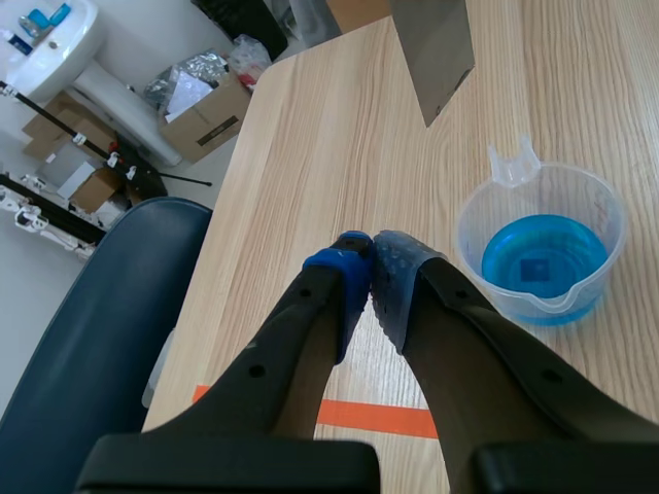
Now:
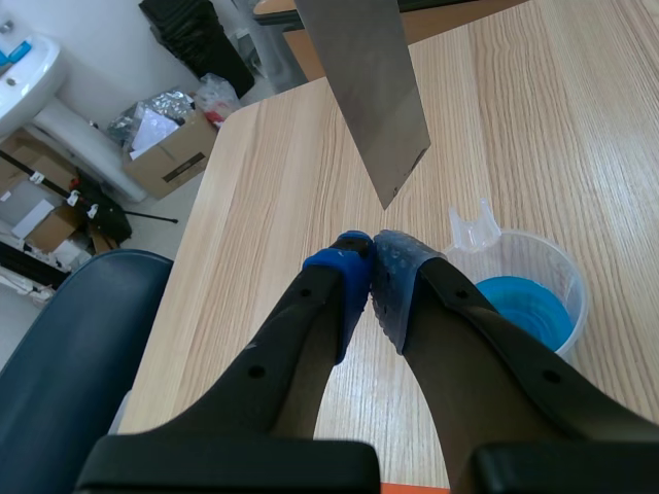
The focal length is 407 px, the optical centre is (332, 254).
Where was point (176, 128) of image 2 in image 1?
[210, 91]
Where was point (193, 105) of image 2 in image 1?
[226, 67]
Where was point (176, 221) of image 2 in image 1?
[210, 184]
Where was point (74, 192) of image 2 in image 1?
[114, 154]
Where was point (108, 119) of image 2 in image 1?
[144, 83]
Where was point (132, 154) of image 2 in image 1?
[167, 118]
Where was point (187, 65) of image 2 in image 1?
[221, 26]
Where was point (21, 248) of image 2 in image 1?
[66, 207]
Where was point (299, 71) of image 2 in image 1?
[334, 26]
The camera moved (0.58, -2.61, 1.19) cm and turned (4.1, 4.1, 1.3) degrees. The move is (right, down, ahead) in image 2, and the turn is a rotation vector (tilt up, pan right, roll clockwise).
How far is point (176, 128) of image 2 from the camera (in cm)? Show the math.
Same point in image 1: (210, 91)
Lens distortion: small
Corrected for the turn = (210, 91) rotated by (-4.1, -4.1, -1.3) degrees = (178, 124)
Parallax in y = 124 - 128 = -4 px, too small to triangulate
Estimated depth ~ 190.7 cm
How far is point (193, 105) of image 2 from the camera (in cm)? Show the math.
Same point in image 1: (226, 67)
Lens distortion: small
Corrected for the turn = (226, 67) rotated by (-4.1, -4.1, -1.3) degrees = (194, 100)
Parallax in y = 100 - 105 = -5 px, too small to triangulate
Estimated depth ~ 198.4 cm
